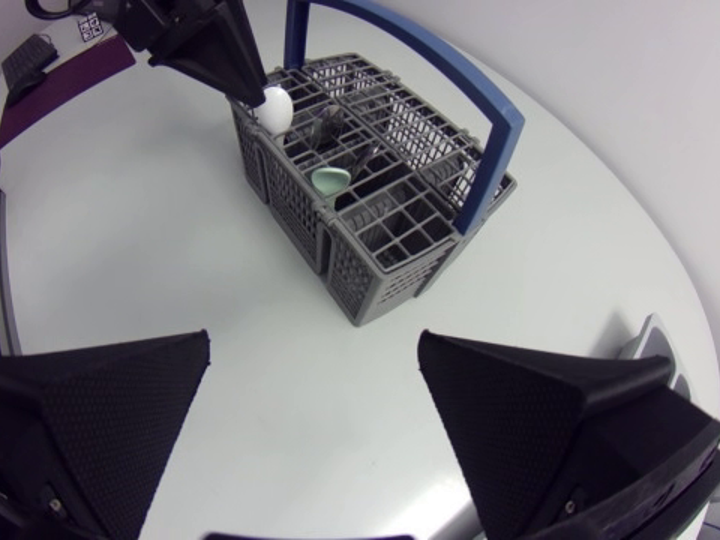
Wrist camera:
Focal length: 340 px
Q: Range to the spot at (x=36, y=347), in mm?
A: That's 236 mm.
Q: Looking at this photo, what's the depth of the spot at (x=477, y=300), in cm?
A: The depth is 33.3 cm.
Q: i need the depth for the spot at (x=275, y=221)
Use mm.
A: Approximately 341 mm.
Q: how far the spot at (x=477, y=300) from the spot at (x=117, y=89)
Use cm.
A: Estimated: 64.6 cm.
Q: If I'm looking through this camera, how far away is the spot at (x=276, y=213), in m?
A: It's roughly 0.323 m from the lens.
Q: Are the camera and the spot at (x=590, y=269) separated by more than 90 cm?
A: No.
